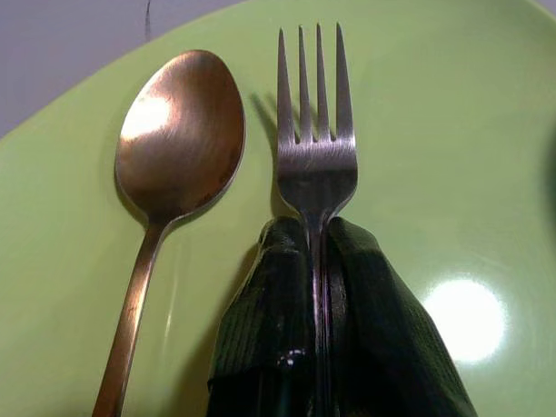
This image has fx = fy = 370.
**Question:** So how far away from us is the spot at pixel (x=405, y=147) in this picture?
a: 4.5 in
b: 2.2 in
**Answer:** a

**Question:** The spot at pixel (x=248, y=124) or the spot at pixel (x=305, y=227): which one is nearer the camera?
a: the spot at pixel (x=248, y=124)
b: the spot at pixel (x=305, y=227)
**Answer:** b

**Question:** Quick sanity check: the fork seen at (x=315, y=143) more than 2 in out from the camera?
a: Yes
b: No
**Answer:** a

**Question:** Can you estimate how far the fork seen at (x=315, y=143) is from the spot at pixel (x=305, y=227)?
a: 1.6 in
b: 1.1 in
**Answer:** b

